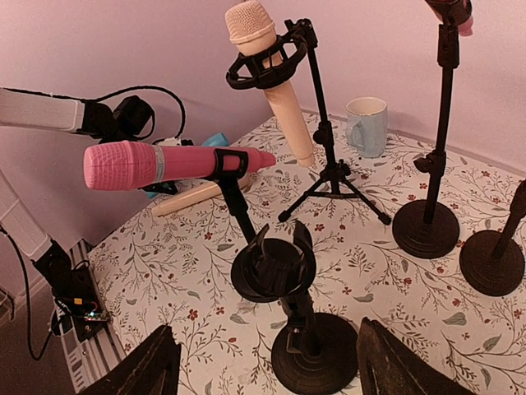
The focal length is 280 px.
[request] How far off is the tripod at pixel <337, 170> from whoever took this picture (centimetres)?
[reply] 44.4 cm
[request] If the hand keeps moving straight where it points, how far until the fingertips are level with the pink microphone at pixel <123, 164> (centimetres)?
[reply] 13.9 cm
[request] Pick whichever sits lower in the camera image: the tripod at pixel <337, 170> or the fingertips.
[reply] the fingertips
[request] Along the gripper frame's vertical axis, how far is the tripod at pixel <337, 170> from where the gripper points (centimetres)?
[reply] 6.5 cm down
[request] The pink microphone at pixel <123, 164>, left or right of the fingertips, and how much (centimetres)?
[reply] 11.6 cm left
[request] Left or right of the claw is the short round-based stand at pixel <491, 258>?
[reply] right
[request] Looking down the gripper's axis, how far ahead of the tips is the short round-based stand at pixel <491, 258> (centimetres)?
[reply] 16.7 cm
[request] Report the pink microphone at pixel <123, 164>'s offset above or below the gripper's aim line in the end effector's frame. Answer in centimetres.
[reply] 2.1 cm up
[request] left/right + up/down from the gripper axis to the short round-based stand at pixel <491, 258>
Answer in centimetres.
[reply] 32.0 cm right, 11.9 cm down
